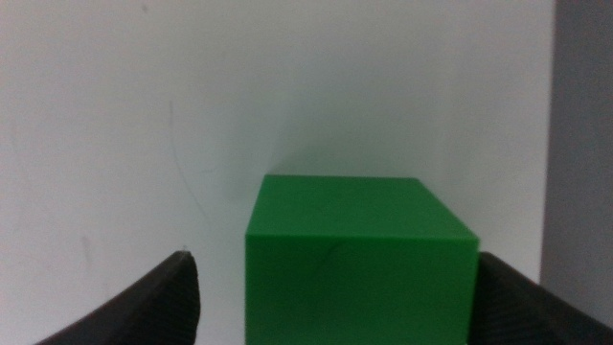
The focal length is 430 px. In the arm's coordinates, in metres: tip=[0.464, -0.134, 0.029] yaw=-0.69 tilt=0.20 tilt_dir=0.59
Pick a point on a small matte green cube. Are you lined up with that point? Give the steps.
Small matte green cube: pixel (359, 259)
Where the gripper would land: (326, 291)
Gap right in the image ≈ 0.005 m
Gap up in the image ≈ 0.017 m
Image right, in the arm's axes = (cos(yaw), sin(yaw)) = (cos(-0.69), sin(-0.69)) = (0.771, -0.637)
Image up, in the arm's axes = (-sin(yaw), cos(yaw)) = (0.637, 0.771)
Move = gap right × image right + gap up × image up = 0.005 × (0.771, -0.637) + 0.017 × (0.637, 0.771) = (0.015, 0.010) m
Goal = tip + move = (0.464, -0.134) + (0.015, 0.010) = (0.479, -0.124) m
Distance to move = √(0.015² + 0.010²) = 0.018 m
Lined up (within 0.02 m)? 0.018 < 0.02, so yes
